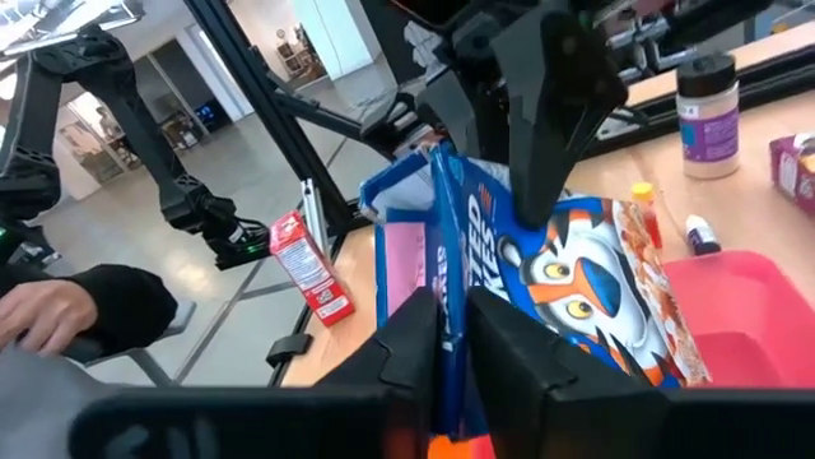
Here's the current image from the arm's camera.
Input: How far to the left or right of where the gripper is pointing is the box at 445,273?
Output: 0.002 m to the left
